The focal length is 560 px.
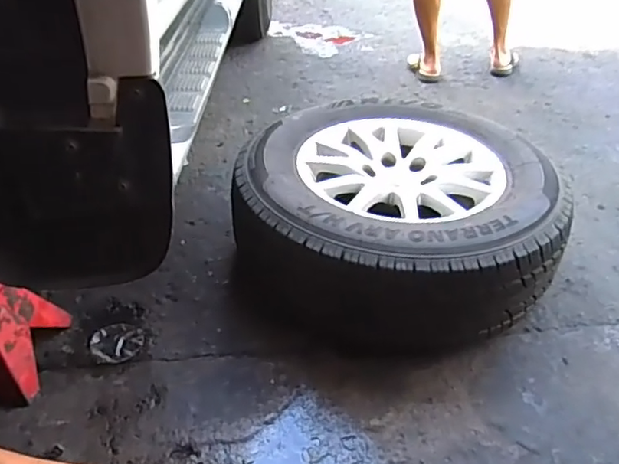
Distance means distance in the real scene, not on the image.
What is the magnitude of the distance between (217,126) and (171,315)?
90.7 centimetres

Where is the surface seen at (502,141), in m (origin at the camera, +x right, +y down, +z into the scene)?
(0.448, -0.211, 1.302)

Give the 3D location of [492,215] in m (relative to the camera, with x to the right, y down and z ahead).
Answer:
(0.350, -0.031, 1.071)

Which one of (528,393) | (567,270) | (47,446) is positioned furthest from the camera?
(567,270)

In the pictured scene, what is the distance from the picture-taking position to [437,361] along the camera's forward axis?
3.637 ft

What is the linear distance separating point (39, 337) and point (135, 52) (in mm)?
786

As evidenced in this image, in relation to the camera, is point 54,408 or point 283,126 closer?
point 54,408

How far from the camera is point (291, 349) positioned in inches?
44.25

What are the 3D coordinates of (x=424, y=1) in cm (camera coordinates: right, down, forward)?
(42.6, -85.0, 206.9)

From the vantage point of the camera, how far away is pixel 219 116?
78.83 inches

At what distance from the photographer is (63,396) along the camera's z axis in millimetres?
1032

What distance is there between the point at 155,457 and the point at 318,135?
2.590ft

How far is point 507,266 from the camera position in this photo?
1011mm

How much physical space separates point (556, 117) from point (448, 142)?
83.1 cm

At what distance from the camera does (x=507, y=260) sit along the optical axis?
1.00m

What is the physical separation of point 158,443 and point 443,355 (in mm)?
558

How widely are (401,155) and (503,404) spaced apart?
0.61 meters

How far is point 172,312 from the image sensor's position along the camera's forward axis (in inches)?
47.85

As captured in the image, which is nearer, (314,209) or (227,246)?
(314,209)

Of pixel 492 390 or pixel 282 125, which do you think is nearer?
pixel 492 390

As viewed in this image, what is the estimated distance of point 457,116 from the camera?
1.40 metres

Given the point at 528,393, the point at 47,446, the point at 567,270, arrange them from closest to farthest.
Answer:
the point at 47,446 → the point at 528,393 → the point at 567,270

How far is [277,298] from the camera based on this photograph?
3.818ft
